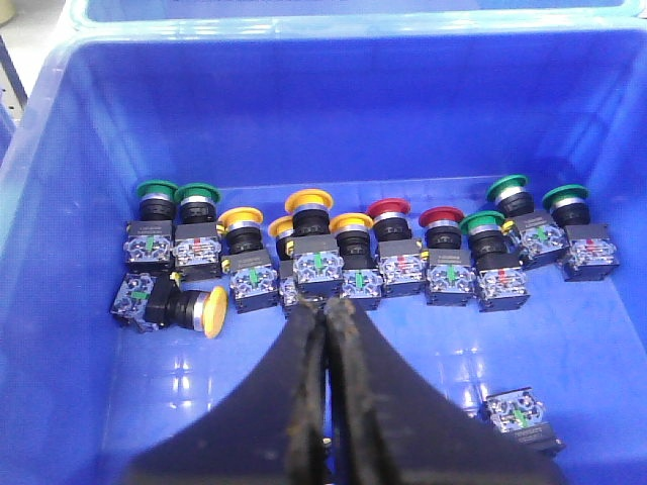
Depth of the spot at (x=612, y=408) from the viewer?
I'd say 14.0 inches.
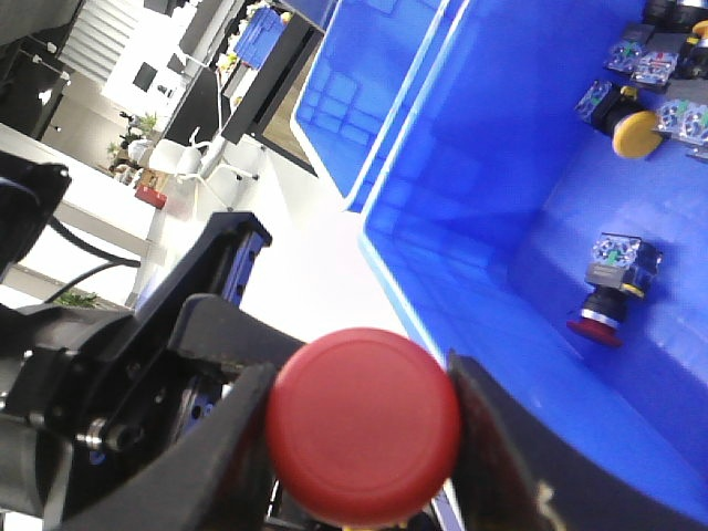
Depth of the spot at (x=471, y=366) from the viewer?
I'd say 4.2 inches.
